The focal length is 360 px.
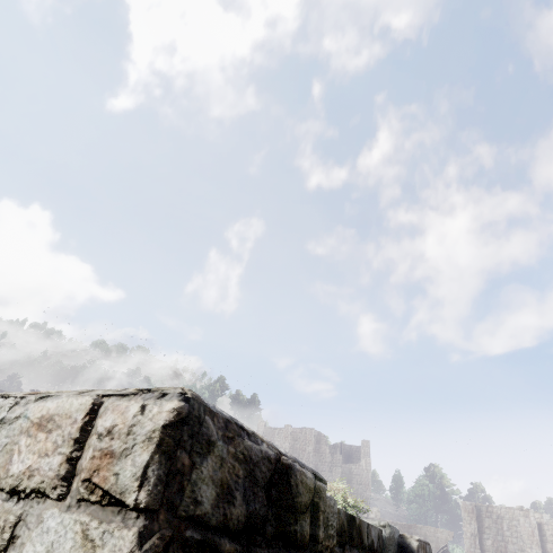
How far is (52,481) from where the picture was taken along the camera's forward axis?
1088mm

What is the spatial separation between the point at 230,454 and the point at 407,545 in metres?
4.39

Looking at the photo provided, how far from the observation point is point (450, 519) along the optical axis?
68.0m

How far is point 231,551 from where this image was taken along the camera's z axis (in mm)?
1117

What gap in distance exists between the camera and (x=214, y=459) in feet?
3.72

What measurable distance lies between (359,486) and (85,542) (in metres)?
66.0

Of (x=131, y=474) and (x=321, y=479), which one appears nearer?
(x=131, y=474)

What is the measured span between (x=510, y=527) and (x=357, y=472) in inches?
1113

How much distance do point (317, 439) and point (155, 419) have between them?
221 feet

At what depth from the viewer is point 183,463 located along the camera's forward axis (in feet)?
3.33

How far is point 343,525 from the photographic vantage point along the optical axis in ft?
9.39

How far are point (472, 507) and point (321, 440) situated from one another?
30381 mm

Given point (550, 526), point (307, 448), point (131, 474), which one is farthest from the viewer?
point (307, 448)

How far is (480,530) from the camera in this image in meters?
32.4

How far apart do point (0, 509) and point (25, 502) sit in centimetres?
11

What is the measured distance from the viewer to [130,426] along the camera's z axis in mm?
1092

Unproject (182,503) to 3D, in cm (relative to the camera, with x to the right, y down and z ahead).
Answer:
(-27, 66, 98)

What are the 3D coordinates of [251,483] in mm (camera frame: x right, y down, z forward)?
(-94, 791, 1280)

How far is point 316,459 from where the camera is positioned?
194ft

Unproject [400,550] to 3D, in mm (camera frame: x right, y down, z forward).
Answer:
(1545, 3461, 4119)

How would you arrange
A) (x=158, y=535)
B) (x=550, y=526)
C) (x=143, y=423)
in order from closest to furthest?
1. (x=158, y=535)
2. (x=143, y=423)
3. (x=550, y=526)

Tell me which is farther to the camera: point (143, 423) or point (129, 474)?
point (143, 423)

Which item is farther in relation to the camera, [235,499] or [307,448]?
[307,448]
